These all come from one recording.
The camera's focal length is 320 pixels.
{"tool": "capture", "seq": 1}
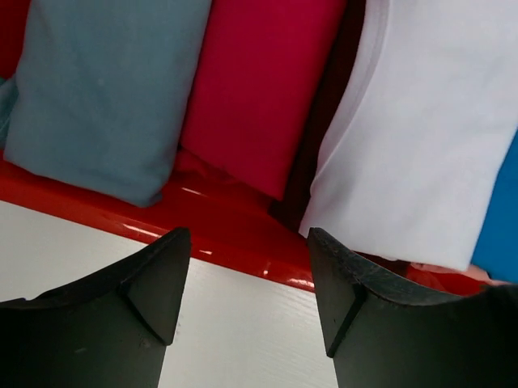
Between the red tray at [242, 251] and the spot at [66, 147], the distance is 12.0 cm.
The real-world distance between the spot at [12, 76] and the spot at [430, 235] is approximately 27.4 cm.
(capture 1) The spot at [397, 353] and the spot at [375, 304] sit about 1.0 cm from each other.
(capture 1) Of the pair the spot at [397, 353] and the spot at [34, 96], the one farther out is the spot at [34, 96].
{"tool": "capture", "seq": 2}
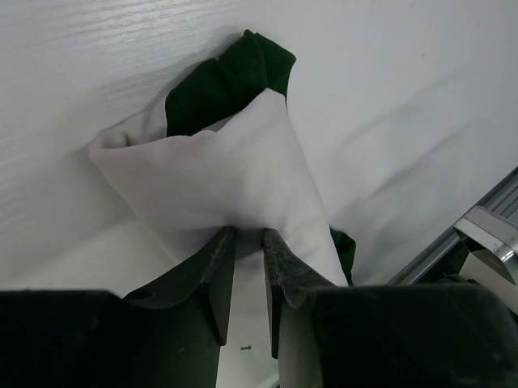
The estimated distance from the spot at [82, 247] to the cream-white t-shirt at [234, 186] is 8.5 cm.
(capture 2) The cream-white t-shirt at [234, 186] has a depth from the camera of 15.1 cm.
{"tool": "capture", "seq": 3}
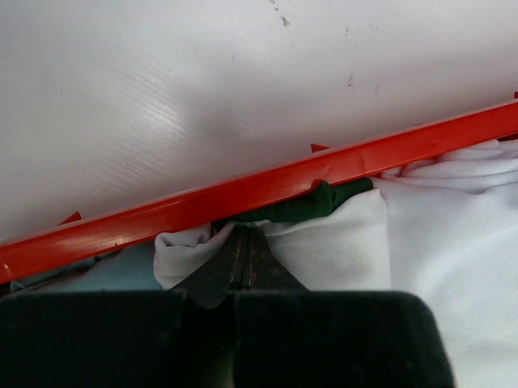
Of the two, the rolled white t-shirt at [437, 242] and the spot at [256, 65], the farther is the spot at [256, 65].
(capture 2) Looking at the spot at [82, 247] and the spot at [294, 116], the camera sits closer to the spot at [82, 247].
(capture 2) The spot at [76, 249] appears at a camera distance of 15.9 cm.
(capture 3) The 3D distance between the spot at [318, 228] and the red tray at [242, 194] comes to 3.4 cm.
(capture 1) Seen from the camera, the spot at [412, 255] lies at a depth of 17.9 cm.
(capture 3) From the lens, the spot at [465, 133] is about 13.7 cm away.
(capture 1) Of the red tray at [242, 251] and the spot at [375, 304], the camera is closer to the spot at [375, 304].
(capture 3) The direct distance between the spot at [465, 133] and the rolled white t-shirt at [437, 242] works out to 5.0 cm.
